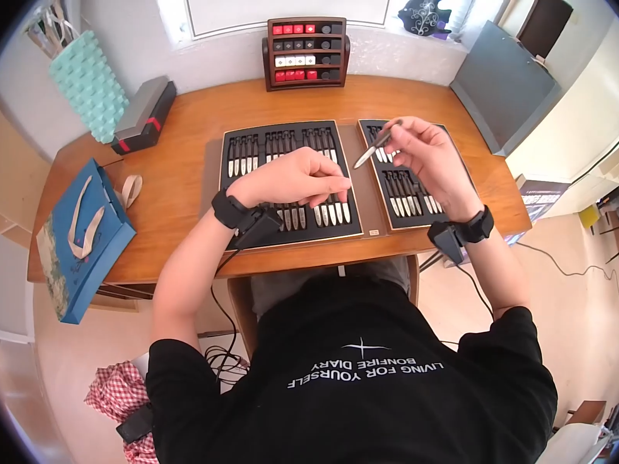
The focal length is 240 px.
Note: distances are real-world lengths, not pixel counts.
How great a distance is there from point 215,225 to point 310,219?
0.150 metres

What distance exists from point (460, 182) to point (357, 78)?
1.559 ft

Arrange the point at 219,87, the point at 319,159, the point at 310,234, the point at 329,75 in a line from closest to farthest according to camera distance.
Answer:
the point at 319,159 → the point at 310,234 → the point at 329,75 → the point at 219,87

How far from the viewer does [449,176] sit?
0.798 feet

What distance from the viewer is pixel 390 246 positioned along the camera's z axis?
372 millimetres

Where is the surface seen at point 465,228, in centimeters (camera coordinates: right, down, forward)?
(20.4, -0.4, 26.5)

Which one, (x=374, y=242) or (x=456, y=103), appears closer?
(x=374, y=242)

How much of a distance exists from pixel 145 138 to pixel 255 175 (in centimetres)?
35.4

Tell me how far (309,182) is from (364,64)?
0.480 metres

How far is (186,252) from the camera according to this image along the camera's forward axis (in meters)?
0.269

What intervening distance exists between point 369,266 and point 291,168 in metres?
0.334

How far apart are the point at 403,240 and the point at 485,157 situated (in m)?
0.366

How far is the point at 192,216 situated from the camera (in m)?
0.390

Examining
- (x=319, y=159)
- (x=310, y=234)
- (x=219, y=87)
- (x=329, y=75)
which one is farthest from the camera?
(x=219, y=87)

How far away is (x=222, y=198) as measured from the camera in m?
0.273

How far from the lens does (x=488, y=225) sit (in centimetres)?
24.1

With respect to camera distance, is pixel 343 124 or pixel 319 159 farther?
pixel 343 124

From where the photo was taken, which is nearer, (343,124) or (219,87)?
(343,124)

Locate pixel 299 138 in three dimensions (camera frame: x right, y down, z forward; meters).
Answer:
(-0.020, -0.174, 0.423)

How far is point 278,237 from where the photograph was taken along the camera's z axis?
0.353 m

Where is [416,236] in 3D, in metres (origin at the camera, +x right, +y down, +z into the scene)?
(0.180, 0.008, 0.371)

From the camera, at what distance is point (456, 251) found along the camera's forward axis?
11.13 inches

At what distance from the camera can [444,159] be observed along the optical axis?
0.794 ft
